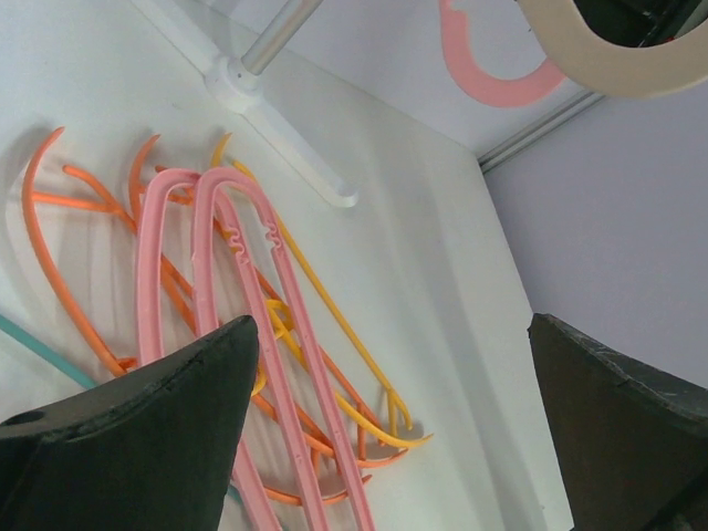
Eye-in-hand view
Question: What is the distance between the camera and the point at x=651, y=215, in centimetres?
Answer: 78.2 centimetres

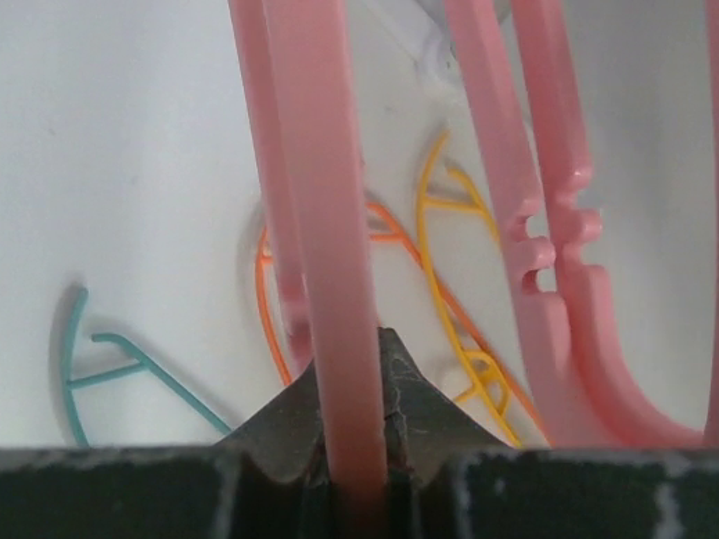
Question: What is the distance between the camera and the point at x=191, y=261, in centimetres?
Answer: 47.6 centimetres

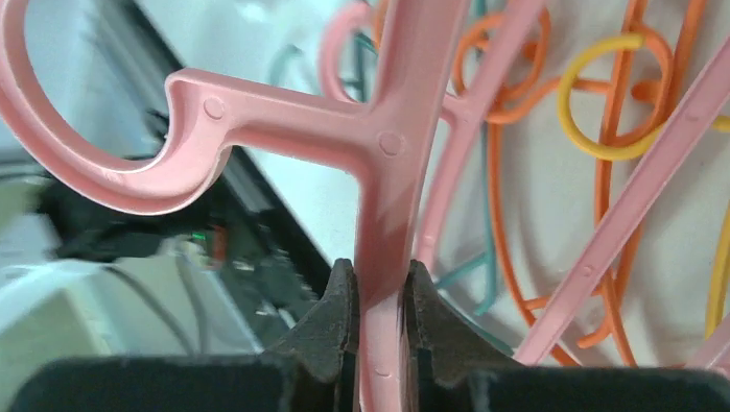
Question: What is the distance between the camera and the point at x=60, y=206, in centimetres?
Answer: 38.8 centimetres

